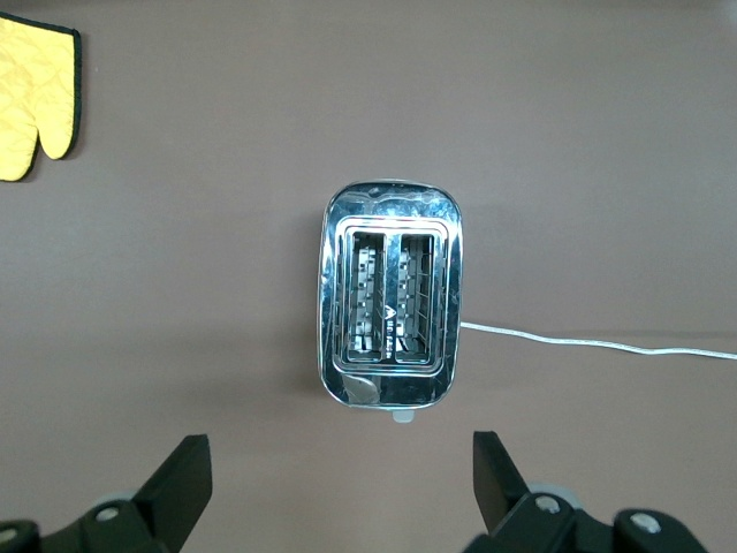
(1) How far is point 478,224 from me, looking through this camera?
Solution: 26.0 inches
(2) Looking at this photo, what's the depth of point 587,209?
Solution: 26.1 inches
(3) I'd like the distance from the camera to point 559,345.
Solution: 26.4 inches
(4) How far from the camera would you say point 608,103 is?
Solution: 25.9 inches
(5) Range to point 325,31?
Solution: 25.3 inches
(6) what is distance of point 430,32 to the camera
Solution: 25.5 inches
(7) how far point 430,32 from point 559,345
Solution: 19.7 inches
